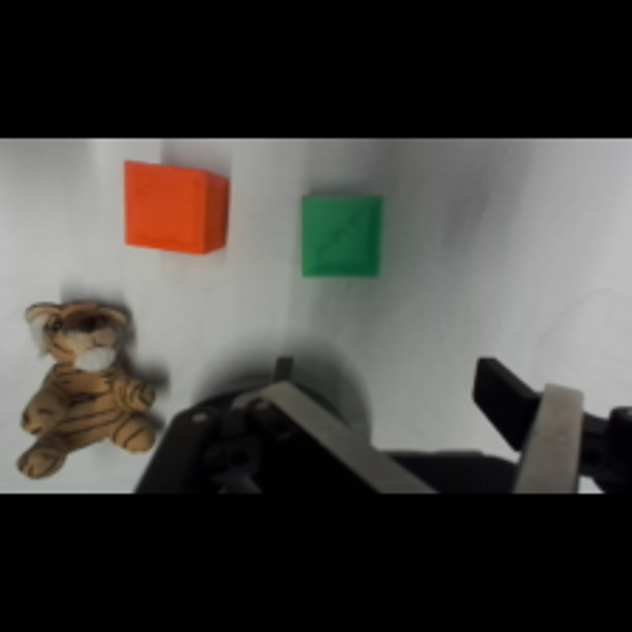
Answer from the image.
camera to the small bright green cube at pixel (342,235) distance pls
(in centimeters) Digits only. 22.1
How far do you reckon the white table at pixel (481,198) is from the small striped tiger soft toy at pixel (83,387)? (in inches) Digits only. 13.5
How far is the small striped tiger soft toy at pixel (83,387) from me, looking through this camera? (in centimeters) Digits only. 26.9
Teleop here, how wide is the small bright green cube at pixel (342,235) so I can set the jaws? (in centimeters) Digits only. 4.9
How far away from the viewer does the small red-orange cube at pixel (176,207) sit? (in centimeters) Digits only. 22.1
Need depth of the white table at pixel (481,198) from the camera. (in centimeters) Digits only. 26.2
